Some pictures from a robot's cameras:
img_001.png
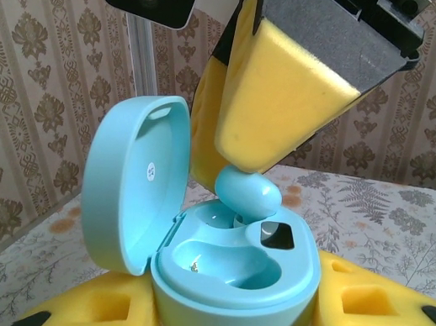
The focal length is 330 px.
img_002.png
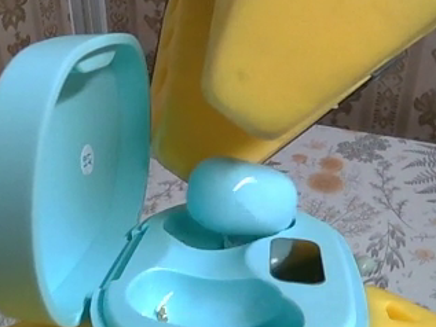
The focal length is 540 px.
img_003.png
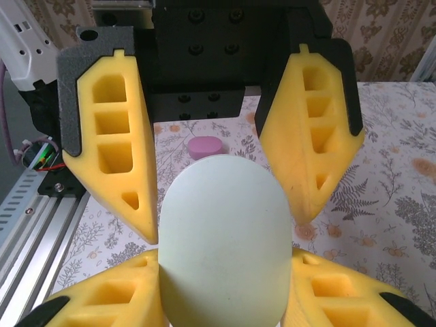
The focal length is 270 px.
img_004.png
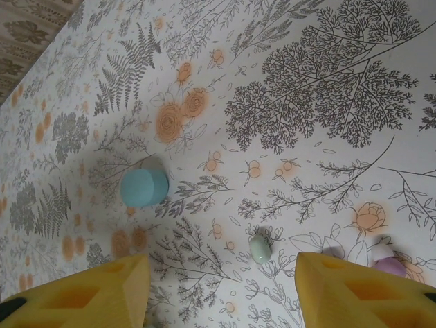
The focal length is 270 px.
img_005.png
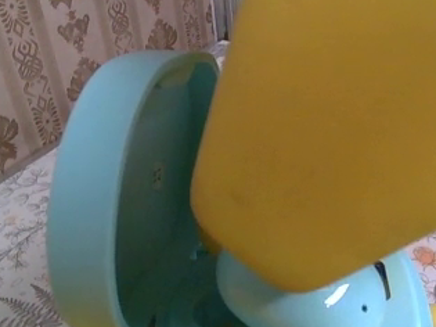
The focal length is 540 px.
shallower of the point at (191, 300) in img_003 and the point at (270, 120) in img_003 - The point at (191, 300) in img_003.
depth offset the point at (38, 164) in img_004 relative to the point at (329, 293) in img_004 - 45.2 cm.
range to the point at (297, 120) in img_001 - 9.0 cm.
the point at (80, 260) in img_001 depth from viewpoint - 49.9 cm.
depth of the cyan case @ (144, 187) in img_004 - 28.2 cm.
